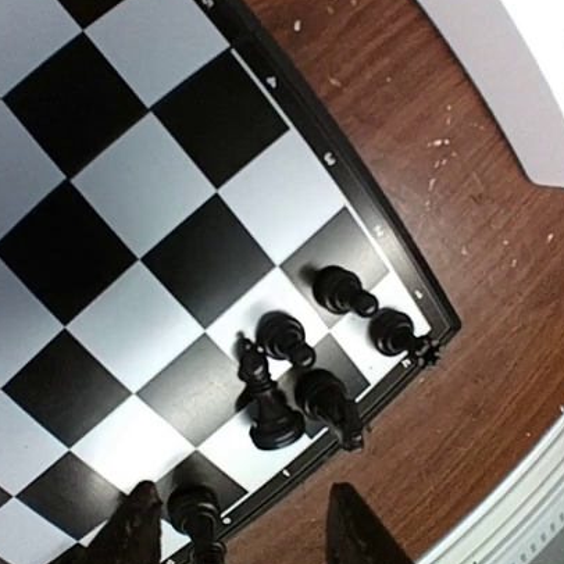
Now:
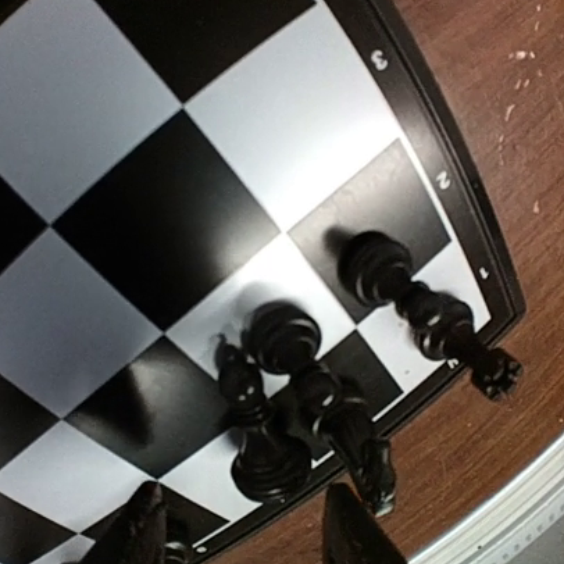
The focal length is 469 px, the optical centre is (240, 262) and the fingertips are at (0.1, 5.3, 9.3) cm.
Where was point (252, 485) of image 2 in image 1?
[264, 436]
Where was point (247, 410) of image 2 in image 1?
[259, 381]
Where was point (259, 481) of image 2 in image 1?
[269, 432]
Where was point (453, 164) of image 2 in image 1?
[384, 220]
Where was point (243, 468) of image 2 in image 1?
[258, 426]
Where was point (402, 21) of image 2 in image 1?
[343, 134]
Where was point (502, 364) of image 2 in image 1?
[426, 342]
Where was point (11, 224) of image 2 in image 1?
[115, 258]
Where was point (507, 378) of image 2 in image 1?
[434, 354]
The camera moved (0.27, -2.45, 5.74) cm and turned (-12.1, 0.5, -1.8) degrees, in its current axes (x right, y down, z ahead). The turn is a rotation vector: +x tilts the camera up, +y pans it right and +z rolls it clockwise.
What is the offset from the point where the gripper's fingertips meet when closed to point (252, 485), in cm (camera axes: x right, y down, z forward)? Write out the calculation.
In image 1: (264, 436)
Lens distortion: large, but it mostly cancels out here
Without the rotation = (264, 436) rotated by (12.1, -0.5, 1.8) degrees = (255, 331)
Shift in y = 331 − 485 = -154 px
Pixels from centre = 331 − 262 = 69 px
Depth = (focal length × move down − pixels from centre × move ahead) / shift = (469 × (-2.45) − 69 × 5.74) / (-154) = (-1149.05 − 396.06) / (-154) = -1545.11 / (-154) = 10.0 cm
Right of the camera ≈ 0.3 cm
Down from the camera ≈ 5.1 cm
From the fingertips = (right, down, depth) − fingertips = (0.3, 5.1, 10.0) − (0.1, 5.3, 9.3) = (0.2, -0.2, 0.7) cm
Between the fingers? maybe
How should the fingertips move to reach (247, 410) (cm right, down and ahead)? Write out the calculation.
In image 1: (259, 381)
Lens distortion: small
Without the rotation = (259, 381) rotated by (12.1, -0.5, 1.8) degrees = (252, 280)
Shift in y = 280 − 410 = -130 px
Pixels from centre = 280 − 262 = 18 px
Depth = (focal length × move down − pixels from centre × move ahead) / shift = (469 × (-2.45) − 18 × 5.74) / (-130) = (-1149.05 − 103.32) / (-130) = -1252.37 / (-130) = 9.6 cm
Right of the camera = (x − centre x) × depth / focal length = (247 − 240) × 9.6 / 469 = 0.1 cm
Down from the camera = (y − centre y) × depth / focal length = (410 − 262) × 9.6 / 469 = 3.0 cm
From the fingertips = (right, down, depth) − fingertips = (0.1, 3.0, 9.6) − (0.1, 5.3, 9.3) = (0.0, -2.3, 0.3) cm
Between the fingers? no
